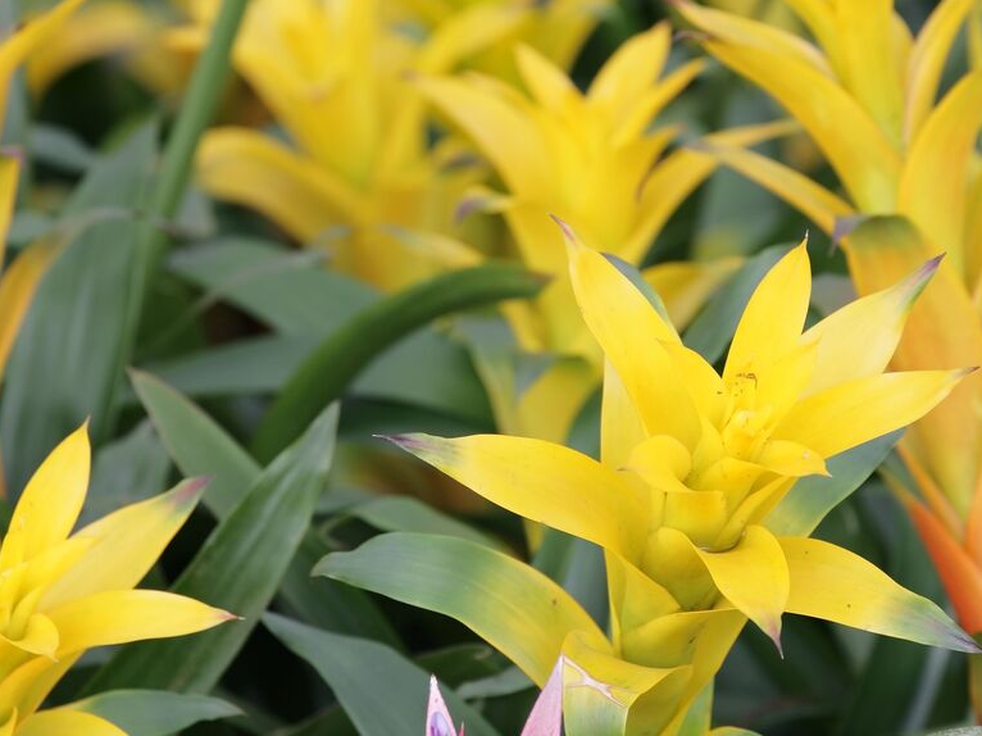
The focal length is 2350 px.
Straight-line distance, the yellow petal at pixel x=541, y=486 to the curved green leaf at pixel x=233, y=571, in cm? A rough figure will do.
10
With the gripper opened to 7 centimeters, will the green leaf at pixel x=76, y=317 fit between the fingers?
Yes.
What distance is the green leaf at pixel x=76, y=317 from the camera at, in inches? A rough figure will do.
28
